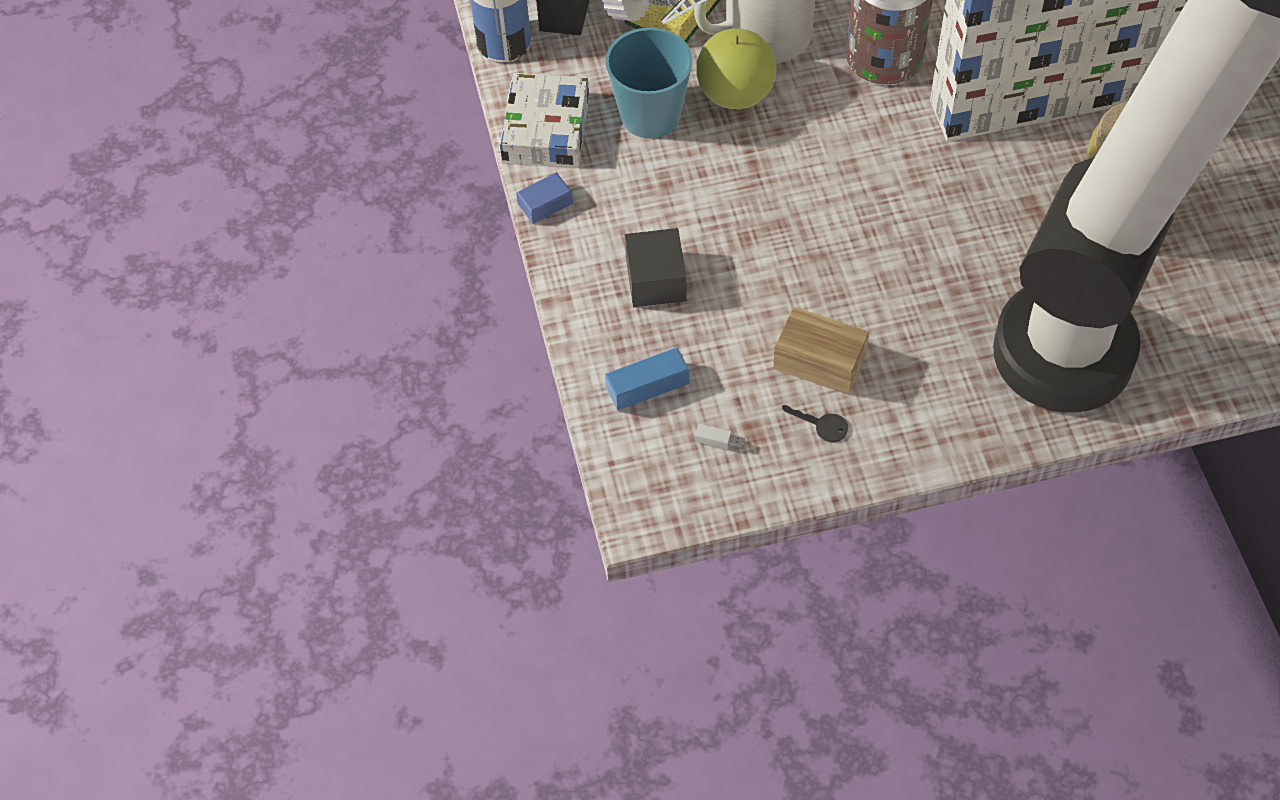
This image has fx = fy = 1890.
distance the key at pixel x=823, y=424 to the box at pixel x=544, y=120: 0.40 m
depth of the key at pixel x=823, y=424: 1.60 m
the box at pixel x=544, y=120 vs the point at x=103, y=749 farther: the point at x=103, y=749
